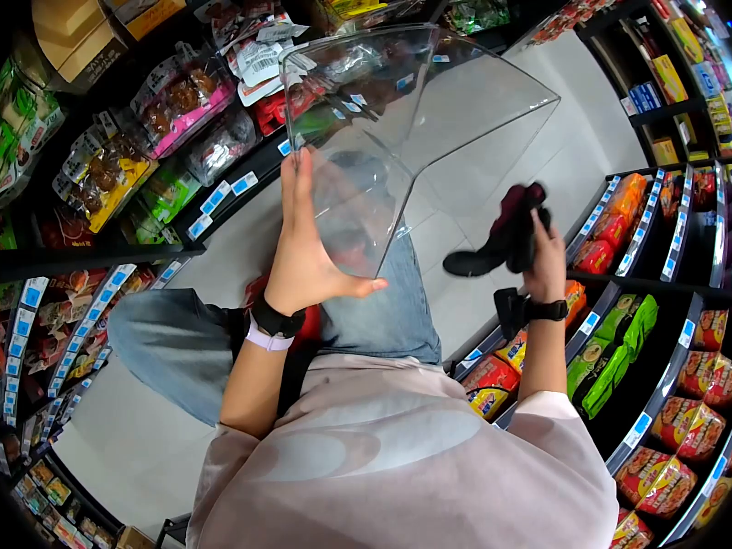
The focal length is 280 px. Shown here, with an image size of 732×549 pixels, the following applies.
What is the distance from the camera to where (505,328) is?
344 mm

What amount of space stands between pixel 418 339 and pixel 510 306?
154 mm

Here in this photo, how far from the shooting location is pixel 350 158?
43.2 cm

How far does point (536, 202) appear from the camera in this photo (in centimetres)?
30.6

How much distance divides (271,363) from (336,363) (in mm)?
107

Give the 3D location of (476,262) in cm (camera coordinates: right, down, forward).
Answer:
(16.1, -1.6, 38.9)

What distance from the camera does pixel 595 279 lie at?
80.0 cm

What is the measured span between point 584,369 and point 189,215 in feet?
3.970

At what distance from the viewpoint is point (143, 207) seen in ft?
1.887

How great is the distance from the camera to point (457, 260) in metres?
0.400

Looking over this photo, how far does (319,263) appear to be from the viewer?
266mm

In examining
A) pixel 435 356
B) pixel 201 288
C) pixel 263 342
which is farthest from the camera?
pixel 201 288

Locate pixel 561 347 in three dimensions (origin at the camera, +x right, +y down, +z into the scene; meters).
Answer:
(0.261, 0.102, 0.301)

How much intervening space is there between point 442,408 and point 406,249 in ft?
0.879

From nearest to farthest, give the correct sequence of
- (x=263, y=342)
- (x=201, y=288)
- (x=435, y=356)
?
(x=263, y=342) < (x=435, y=356) < (x=201, y=288)

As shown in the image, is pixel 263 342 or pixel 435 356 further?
pixel 435 356

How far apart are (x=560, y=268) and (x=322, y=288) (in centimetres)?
28.9

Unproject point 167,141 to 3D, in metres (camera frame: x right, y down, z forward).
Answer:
(-0.348, -0.226, 0.356)

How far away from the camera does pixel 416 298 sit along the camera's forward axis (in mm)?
432

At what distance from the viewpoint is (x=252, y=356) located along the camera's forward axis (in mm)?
279

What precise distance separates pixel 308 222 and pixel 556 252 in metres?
0.299
